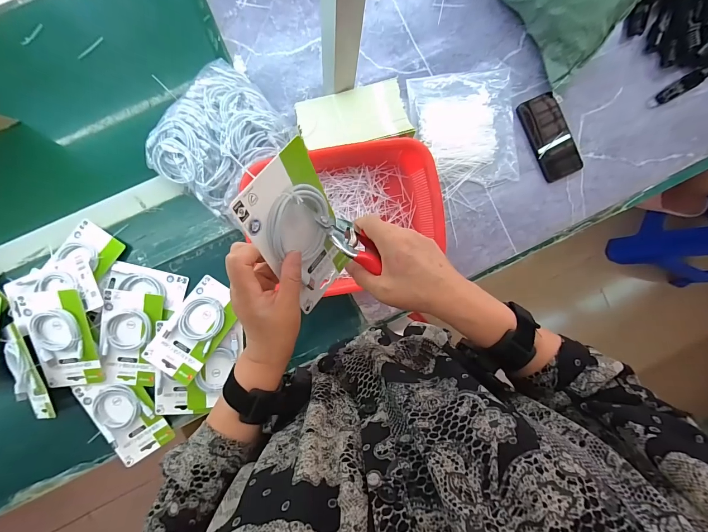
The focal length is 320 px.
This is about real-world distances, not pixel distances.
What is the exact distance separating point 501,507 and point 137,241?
69.5 centimetres

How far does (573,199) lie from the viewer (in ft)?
2.204

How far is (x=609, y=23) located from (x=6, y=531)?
2.799 metres

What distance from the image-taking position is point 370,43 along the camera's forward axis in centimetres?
65.4

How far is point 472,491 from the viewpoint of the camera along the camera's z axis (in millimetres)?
181

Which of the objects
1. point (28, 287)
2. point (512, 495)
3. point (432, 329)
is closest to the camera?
point (512, 495)

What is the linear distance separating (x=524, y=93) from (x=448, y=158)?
8.51 inches

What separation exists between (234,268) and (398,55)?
0.600m

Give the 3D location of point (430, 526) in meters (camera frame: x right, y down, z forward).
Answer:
(0.043, 0.147, 0.183)

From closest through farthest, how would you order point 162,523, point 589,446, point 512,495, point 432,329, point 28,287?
point 512,495, point 589,446, point 162,523, point 432,329, point 28,287

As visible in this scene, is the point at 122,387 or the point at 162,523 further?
the point at 122,387

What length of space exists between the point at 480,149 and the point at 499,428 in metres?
0.569

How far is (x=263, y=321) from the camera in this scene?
308mm

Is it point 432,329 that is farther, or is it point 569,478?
point 432,329

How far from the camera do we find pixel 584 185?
26.38 inches

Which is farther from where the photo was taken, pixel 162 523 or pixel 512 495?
pixel 162 523

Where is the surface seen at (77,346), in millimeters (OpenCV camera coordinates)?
(-486, 141, 569)

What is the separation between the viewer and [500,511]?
0.173 meters

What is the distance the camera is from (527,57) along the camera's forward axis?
66.6cm

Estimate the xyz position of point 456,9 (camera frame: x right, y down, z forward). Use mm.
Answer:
(209, -523, 662)

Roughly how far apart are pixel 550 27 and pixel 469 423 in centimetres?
72.3

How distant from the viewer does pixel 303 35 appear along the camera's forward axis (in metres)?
0.646

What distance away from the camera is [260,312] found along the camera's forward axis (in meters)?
0.302
